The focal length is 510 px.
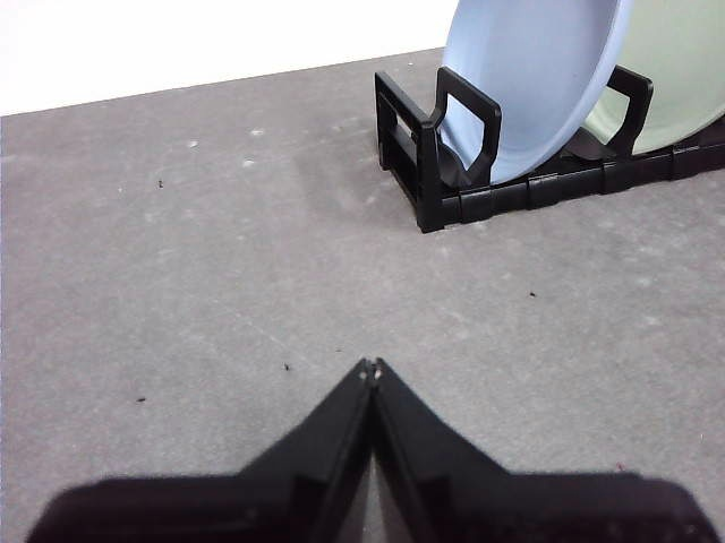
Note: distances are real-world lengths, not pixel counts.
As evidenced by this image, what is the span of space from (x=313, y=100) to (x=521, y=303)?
0.39 meters

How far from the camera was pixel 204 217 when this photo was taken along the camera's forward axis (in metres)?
0.39

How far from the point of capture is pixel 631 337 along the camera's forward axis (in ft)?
0.87

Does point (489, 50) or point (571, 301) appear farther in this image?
point (489, 50)

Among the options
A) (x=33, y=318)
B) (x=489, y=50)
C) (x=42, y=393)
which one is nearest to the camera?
(x=42, y=393)

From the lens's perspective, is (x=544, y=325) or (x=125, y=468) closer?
(x=125, y=468)

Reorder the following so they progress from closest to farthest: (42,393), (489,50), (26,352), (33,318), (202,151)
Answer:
1. (42,393)
2. (26,352)
3. (33,318)
4. (489,50)
5. (202,151)

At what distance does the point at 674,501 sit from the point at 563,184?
1.133 ft

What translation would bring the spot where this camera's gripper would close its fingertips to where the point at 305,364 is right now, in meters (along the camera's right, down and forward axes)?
(-0.034, 0.021, 0.133)

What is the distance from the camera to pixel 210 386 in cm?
25.9

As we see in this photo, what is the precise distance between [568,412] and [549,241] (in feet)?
0.45

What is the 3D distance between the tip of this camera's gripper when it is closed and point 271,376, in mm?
141

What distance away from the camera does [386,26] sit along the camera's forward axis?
696 millimetres

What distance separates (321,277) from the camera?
1.061ft

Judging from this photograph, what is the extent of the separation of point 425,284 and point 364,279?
0.04m

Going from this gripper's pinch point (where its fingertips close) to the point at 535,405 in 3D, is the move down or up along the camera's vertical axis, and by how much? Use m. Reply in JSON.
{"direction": "down", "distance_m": 0.034}

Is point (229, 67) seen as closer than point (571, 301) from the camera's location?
No

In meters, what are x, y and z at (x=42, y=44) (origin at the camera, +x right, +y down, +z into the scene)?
(-0.382, -0.266, 0.598)

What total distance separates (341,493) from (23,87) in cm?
71.8

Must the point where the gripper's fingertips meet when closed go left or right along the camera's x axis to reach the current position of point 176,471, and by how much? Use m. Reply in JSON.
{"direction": "left", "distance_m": 0.084}

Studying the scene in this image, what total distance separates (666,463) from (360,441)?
16.6cm

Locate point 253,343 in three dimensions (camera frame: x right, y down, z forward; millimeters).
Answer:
(-65, 39, 281)

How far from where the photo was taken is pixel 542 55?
0.36m

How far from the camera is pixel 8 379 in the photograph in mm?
272

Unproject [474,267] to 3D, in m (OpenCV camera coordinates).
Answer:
(0.064, -0.003, 0.322)

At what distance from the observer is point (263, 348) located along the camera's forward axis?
27.7cm

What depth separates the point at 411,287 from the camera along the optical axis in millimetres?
311
